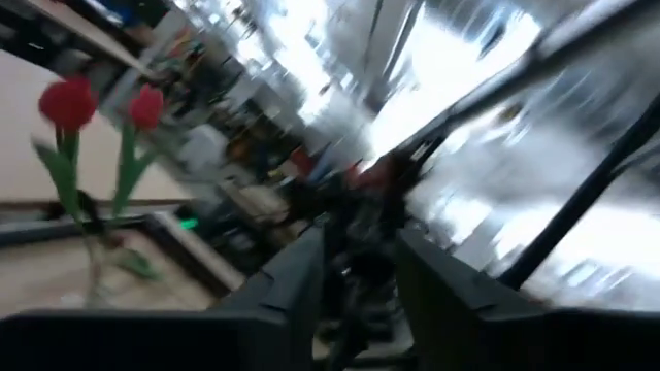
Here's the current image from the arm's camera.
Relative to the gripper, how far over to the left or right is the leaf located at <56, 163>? Left 244mm
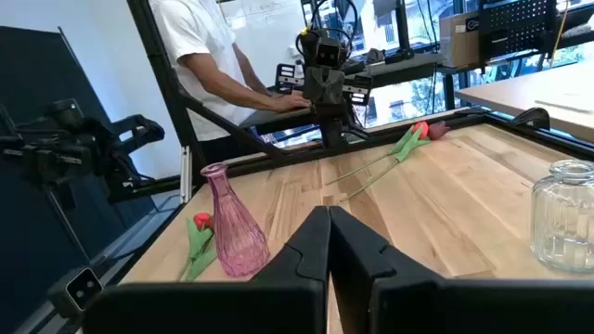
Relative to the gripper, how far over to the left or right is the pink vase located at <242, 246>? Left 91mm
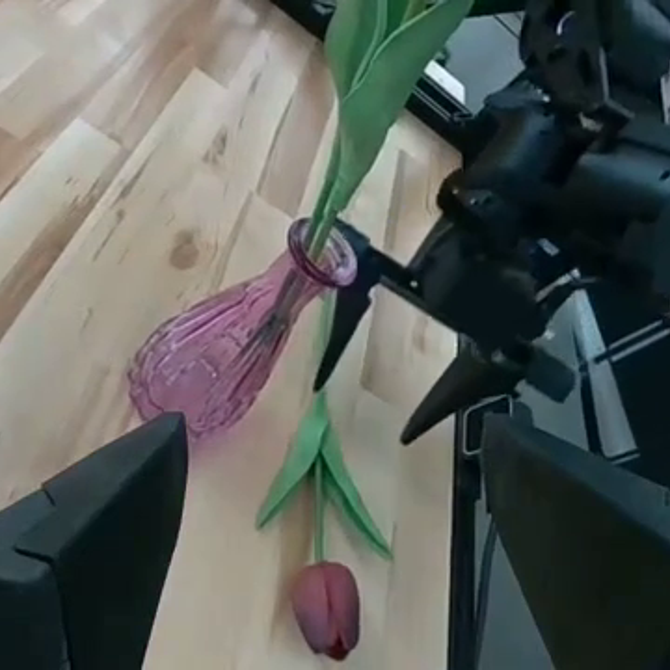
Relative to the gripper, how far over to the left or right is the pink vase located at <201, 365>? Left 53mm
